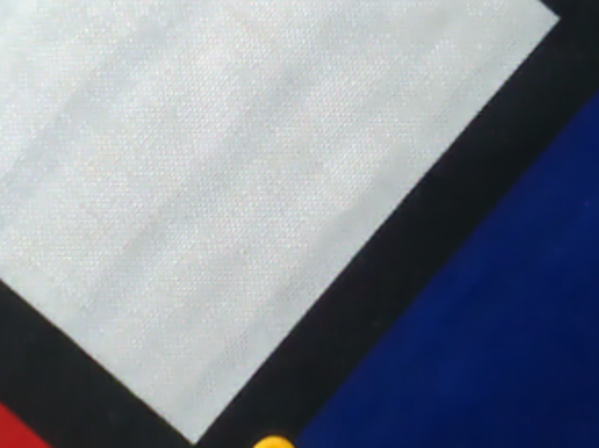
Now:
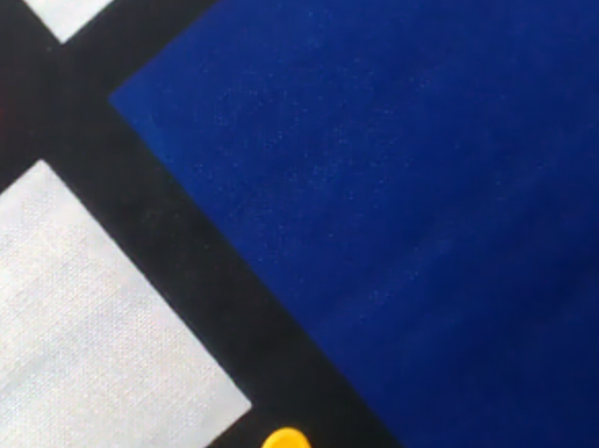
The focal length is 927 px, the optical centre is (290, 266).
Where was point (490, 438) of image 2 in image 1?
out of view
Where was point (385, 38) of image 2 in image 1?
[529, 389]
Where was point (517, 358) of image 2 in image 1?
out of view
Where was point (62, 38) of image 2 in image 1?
[192, 437]
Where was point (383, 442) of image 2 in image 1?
out of view
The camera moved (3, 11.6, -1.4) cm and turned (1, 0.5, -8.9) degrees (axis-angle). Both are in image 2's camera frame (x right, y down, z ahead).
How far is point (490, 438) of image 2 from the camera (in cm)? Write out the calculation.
Same point in image 1: out of view, so can't triangulate
Estimated depth ≈ 27.0 cm
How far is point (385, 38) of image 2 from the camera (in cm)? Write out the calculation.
Same point in image 1: (529, 389)
Lens distortion: small
Corrected for the turn = (529, 389) rotated by (-1, -0.5, 8.9) degrees = (498, 440)
Parallax in y = 440 - 38 = 402 px
Pixels from centre = 440 - 266 = 174 px
Depth = (focal length · move down - pixels from centre · move ahead) / parallax = (927 · 11.6 - 174 · (-1.4)) / 402 = (10753.2 - (-243.6)) / 402 = 10996.8 / 402 = 27.4 cm
